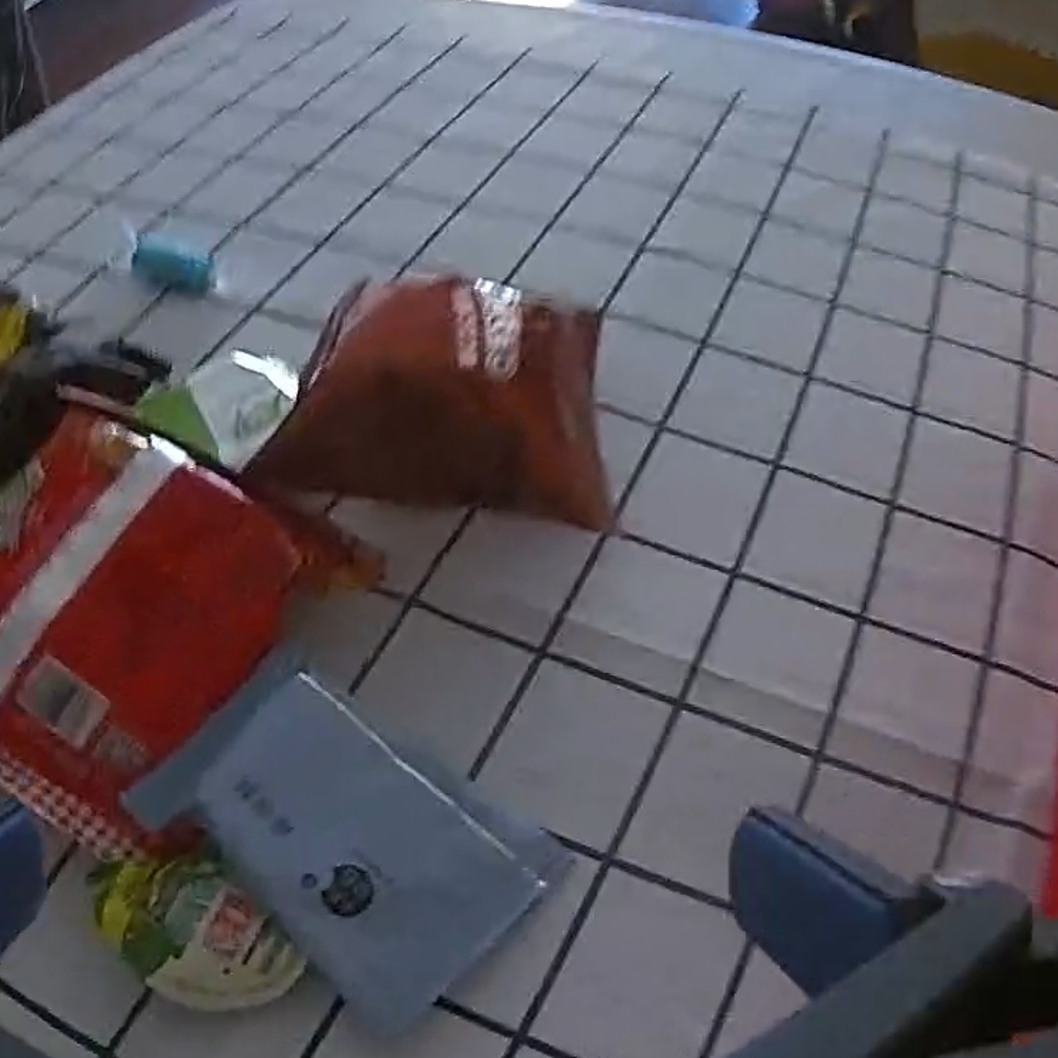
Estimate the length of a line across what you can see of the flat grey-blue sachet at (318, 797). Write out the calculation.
True size ≈ 8.2 cm
Endpoints: (228, 709), (484, 959)
Apparent size = sqrt((484 - 228)^2 + (959 - 709)^2) = 358 px
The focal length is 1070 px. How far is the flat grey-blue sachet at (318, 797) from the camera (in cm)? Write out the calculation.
Depth = focal length * true size / apparent size = 1070 * 8.2 / 358 = 24.5 cm
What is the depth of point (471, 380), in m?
0.27
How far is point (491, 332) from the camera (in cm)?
27.6
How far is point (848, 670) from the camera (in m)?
0.26
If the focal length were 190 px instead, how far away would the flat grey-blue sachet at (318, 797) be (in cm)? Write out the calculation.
Depth = focal length * true size / apparent size = 190 * 8.2 / 358 = 4.4 cm
